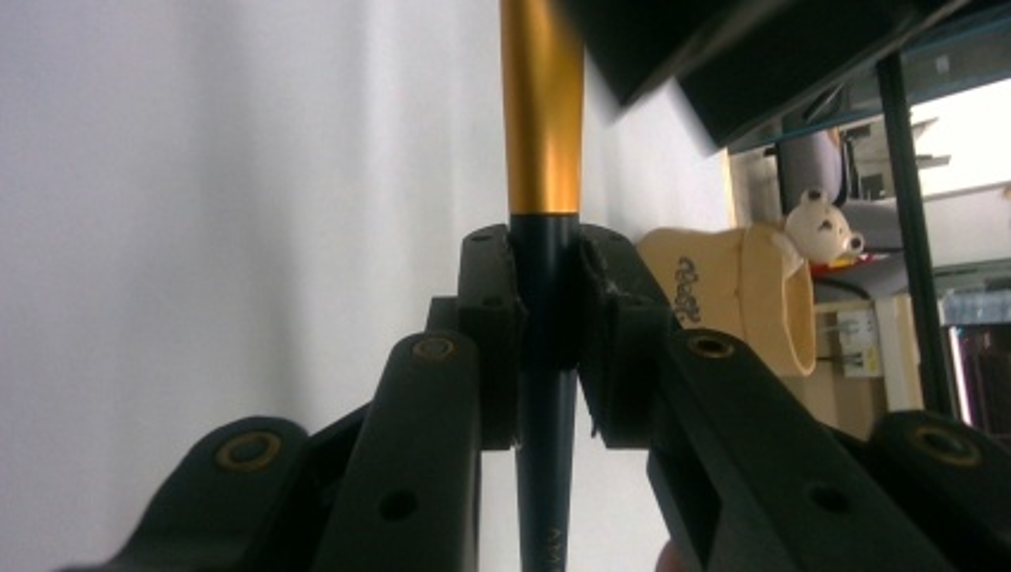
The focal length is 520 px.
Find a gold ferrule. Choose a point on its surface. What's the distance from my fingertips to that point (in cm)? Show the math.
Where the fingertips would meet: pixel (545, 315), depth ≈ 11.2 cm
Gold ferrule: pixel (542, 46), depth ≈ 7.6 cm
Ahead = object depth - fingertip depth = 7.6 - 11.2 = -3.6 cm
Right of the fingertips ≈ -0.3 cm
Down from the fingertips ≈ -4.2 cm
Distance = sqrt(ahead^2 + right^2 + down^2) = sqrt((-3.6)^2 + (-0.3)^2 + (-4.2)^2) = 5.5 cm
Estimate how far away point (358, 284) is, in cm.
15.1
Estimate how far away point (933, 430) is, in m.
0.061
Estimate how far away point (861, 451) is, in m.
0.063
